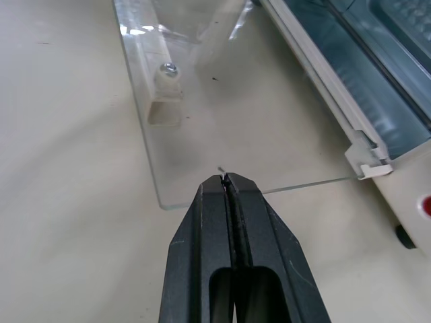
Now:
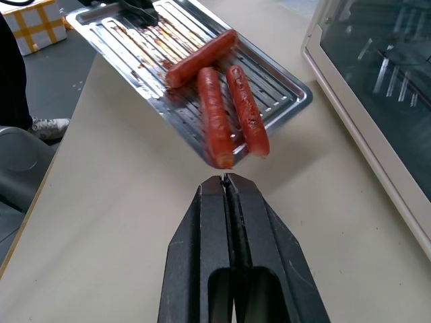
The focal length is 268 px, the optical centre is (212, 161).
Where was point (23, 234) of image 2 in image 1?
out of view
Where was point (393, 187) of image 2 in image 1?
[336, 103]
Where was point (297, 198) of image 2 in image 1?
[238, 114]
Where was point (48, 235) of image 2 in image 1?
out of view
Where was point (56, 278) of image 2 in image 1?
out of view
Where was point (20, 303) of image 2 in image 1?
out of view
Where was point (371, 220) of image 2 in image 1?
[312, 141]
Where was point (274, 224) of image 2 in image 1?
on the gripper
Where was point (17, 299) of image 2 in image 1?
out of view
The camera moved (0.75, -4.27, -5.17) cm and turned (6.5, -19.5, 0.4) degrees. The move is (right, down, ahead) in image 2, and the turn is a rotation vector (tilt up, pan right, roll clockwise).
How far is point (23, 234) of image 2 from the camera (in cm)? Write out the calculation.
In image 1: out of view, so can't triangulate
Depth ≈ 17.9 cm
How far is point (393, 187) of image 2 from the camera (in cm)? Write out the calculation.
In image 1: (336, 103)
Lens distortion: small
Without the rotation = (336, 103) rotated by (-6.5, 19.5, -0.4) degrees = (469, 122)
Disparity in x = 469 - 393 = 76 px
Pixels from centre = 469 - 212 = 257 px
Depth = (focal length × move right - pixels from centre × move ahead) / disparity = (268 × 0.75 - 257 × (-5.17)) / 76 = (201 - (-1328.69)) / 76 = 1529.69 / 76 = 20.1 cm
